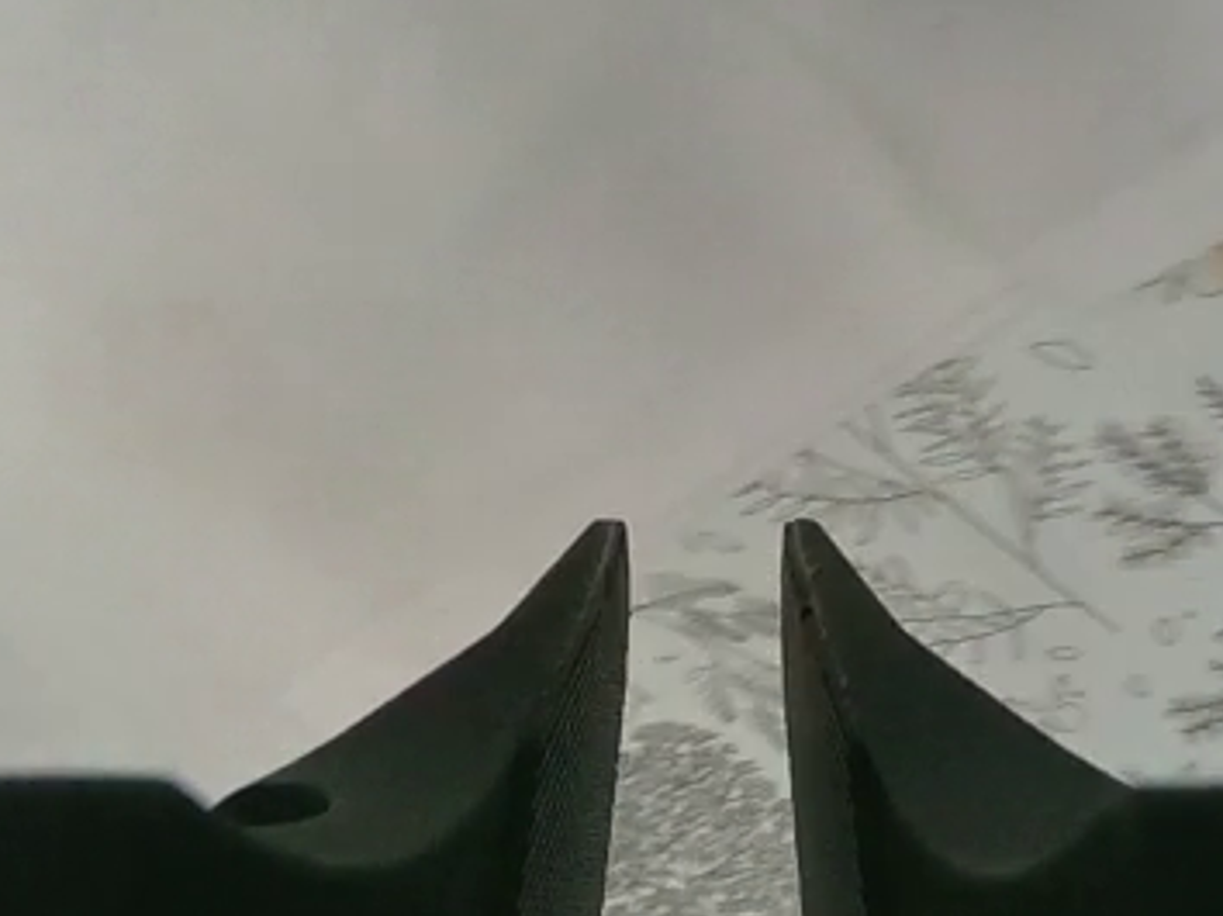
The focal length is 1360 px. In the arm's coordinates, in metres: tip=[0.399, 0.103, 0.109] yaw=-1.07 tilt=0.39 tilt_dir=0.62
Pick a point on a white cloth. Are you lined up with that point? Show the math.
White cloth: pixel (316, 60)
Going straight down, the gripper lands at: (734, 217)
Offset right in the image ≈ -0.070 m
Offset up in the image ≈ 0.026 m
Image right, in the arm's axes = (cos(yaw), sin(yaw)) = (cos(-1.07), sin(-1.07)) = (0.480, -0.877)
Image up, in the arm's axes = (-sin(yaw), cos(yaw)) = (0.877, 0.480)
Move = offset right · image right + offset up · image up = -0.070 · (0.480, -0.877) + 0.026 · (0.877, 0.480) = (-0.011, 0.074) m
Goal = tip + move = (0.399, 0.103) + (-0.011, 0.074) = (0.388, 0.177) m
Length of the move = √((-0.011)² + 0.074²) = 0.075 m
Lined up (within 0.02 m)? 0.075 ≥ 0.02, so no
